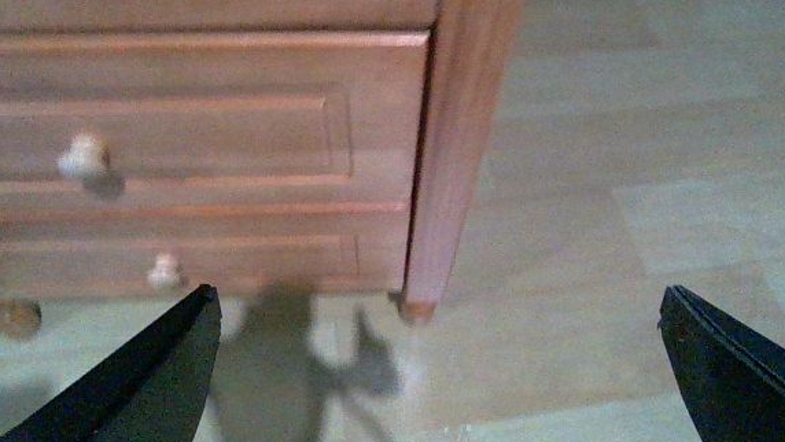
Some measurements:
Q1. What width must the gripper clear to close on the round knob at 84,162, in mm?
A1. 27 mm

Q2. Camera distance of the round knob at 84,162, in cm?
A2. 29.5 cm

